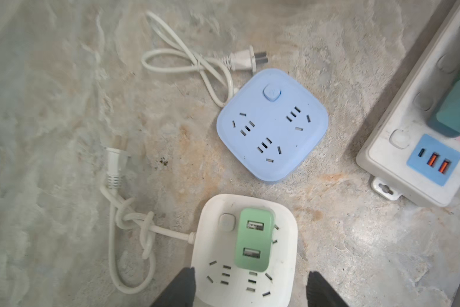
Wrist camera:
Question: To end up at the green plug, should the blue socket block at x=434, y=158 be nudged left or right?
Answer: left

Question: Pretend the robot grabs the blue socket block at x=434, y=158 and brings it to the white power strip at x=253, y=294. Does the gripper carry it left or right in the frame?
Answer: left

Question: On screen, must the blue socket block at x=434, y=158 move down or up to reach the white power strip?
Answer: down

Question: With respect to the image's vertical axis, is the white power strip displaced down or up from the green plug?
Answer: down

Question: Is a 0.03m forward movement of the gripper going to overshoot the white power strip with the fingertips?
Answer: no

